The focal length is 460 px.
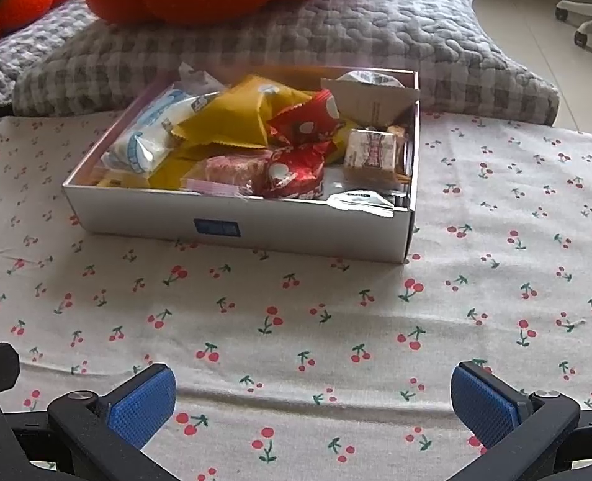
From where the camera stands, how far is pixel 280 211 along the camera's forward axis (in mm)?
287

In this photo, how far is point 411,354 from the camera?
250 millimetres

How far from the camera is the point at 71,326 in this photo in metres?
0.287

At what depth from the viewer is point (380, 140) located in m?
0.325

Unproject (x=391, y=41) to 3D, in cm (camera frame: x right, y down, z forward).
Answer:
(9.4, -20.0, 42.7)

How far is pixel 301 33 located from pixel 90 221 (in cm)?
27.9

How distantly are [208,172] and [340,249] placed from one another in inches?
4.00

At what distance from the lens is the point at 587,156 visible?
37.2 centimetres

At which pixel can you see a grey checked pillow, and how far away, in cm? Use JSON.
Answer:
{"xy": [375, 20], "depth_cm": 44.2}

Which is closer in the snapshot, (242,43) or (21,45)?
(242,43)

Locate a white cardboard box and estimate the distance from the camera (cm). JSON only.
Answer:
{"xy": [164, 223], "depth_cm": 31.9}

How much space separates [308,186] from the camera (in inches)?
11.80

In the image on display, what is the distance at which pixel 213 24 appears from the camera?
18.35 inches

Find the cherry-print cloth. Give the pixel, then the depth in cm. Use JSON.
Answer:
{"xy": [531, 263], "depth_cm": 28.8}

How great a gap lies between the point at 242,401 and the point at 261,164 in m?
0.151

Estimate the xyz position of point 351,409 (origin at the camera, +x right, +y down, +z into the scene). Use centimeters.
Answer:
(2.9, 8.8, 23.0)

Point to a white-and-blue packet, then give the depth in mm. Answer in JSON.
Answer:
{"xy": [145, 136], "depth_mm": 317}

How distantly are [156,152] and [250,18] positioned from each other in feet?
0.778

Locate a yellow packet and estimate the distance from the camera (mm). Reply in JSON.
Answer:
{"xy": [246, 107], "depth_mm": 330}

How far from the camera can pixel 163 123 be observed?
331 mm

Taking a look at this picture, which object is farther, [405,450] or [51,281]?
[51,281]

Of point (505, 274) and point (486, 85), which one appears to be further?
point (486, 85)
